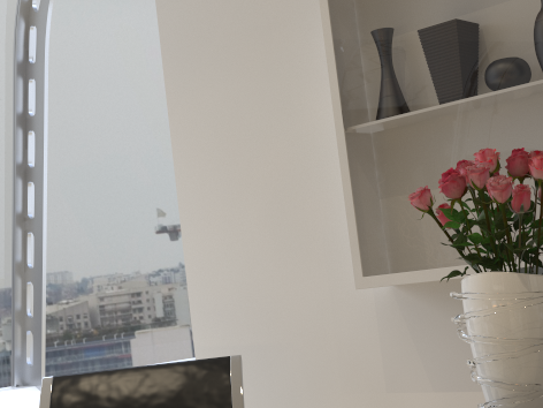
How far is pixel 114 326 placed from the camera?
6.45 m

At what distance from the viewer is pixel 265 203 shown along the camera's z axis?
341 centimetres

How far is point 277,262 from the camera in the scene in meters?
3.37

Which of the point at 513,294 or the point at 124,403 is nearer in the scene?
the point at 513,294

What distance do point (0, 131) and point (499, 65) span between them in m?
3.86

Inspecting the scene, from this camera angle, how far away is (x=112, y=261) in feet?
20.9

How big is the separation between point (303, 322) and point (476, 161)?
1165 millimetres

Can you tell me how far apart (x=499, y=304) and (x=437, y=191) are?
2.06ft

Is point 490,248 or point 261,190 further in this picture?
point 261,190

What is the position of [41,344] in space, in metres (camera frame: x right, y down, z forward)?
(-1.32, 0.80, 5.84)

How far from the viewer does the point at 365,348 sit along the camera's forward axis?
3138mm

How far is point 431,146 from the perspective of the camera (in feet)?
9.06

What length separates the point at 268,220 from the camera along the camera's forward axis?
134 inches

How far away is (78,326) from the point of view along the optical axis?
20.7ft

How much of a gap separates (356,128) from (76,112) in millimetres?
3462

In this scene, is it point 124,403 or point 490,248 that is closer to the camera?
point 490,248

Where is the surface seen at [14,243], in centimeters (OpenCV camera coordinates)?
(-151, 23, 597)

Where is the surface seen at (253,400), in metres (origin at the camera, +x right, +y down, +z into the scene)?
(-0.06, 0.66, 3.46)

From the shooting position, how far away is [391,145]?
2.85m

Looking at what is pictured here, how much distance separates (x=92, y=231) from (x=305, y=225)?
10.5ft

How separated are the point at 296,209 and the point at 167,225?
10.9 ft

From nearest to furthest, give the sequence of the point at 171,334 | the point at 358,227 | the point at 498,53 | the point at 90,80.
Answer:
1. the point at 498,53
2. the point at 358,227
3. the point at 90,80
4. the point at 171,334

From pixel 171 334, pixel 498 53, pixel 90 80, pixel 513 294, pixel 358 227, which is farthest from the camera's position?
pixel 171 334
